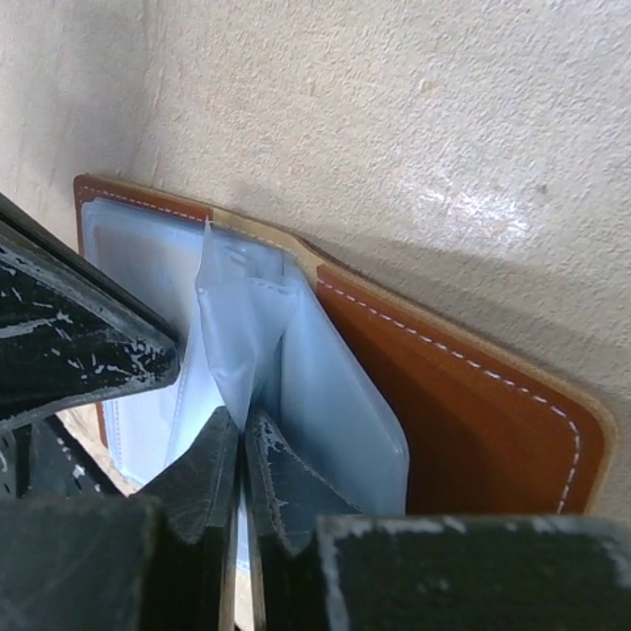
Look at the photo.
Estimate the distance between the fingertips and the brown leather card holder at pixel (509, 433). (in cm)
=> 6.8
